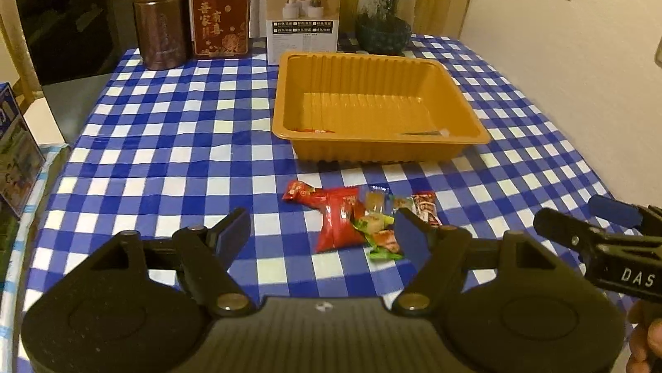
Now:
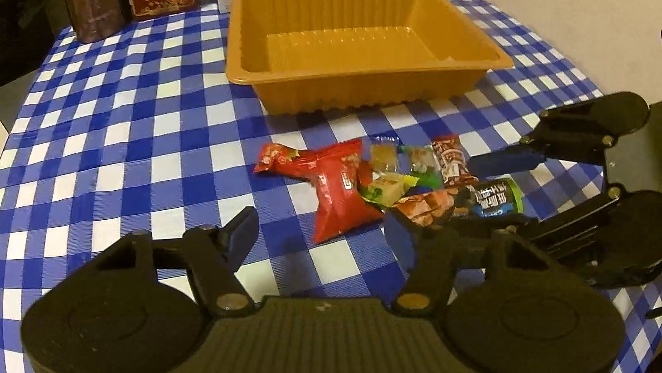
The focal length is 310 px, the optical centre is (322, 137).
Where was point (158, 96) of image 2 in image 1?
[215, 131]
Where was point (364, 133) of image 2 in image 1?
[365, 182]
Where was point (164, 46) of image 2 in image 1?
[221, 87]
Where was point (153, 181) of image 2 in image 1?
[208, 194]
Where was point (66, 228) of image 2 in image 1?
[135, 217]
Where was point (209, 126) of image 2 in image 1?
[253, 160]
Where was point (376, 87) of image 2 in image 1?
[378, 150]
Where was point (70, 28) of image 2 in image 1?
[135, 51]
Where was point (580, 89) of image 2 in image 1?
[564, 160]
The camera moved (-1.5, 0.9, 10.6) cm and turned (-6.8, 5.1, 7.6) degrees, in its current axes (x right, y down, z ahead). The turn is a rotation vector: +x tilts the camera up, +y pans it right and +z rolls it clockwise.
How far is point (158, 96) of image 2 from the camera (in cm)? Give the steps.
Match in image 1: (215, 131)
Lens distortion: too large to triangulate
Depth by eye ≈ 30.2 cm
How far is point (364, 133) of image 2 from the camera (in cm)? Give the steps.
Match in image 1: (365, 182)
Lens distortion: small
With the camera's turn undone = (365, 182) rotated by (6.8, -5.1, -7.6) degrees = (340, 141)
Disparity in x = 340 − 364 = -24 px
Pixels from centre = 340 − 322 = 18 px
Depth = (focal length × move right − pixels from centre × move ahead) / disparity = (310 × (-1.5) − 18 × 10.6) / (-24) = (-465 − 190.8) / (-24) = -655.8 / (-24) = 27.3 cm
